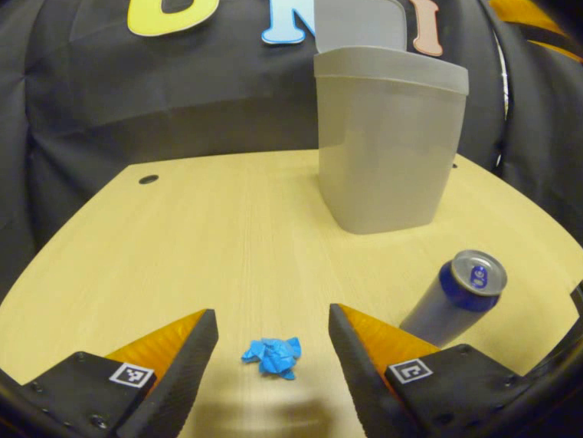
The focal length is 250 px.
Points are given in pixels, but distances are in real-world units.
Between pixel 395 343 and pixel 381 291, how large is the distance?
197 millimetres

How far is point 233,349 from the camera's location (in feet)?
0.709

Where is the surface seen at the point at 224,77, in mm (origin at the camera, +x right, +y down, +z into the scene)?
(-186, -467, 584)

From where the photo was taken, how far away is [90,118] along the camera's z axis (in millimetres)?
579

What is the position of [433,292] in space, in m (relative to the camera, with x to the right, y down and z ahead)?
(0.117, 0.069, 0.168)

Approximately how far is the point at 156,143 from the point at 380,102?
28.42 inches

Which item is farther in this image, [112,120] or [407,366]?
[112,120]

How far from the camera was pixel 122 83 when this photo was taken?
531 millimetres

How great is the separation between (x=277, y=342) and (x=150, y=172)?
67.3 centimetres

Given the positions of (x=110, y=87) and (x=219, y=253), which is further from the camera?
(x=110, y=87)

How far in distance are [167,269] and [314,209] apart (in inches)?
11.10

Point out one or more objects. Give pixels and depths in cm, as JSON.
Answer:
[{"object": "wooden desktop", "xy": [208, 245], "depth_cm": 36.2}, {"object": "crumpled paper", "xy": [272, 357], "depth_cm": 18.8}, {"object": "pop can", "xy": [453, 300], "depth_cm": 14.5}, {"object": "grey garbage bin", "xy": [388, 145], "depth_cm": 28.6}]

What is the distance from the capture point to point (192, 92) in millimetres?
599

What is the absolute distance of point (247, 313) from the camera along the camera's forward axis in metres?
0.258

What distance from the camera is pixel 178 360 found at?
0.084 metres

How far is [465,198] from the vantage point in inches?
19.21

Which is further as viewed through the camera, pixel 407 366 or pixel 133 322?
pixel 133 322

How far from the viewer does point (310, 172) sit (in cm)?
60.2
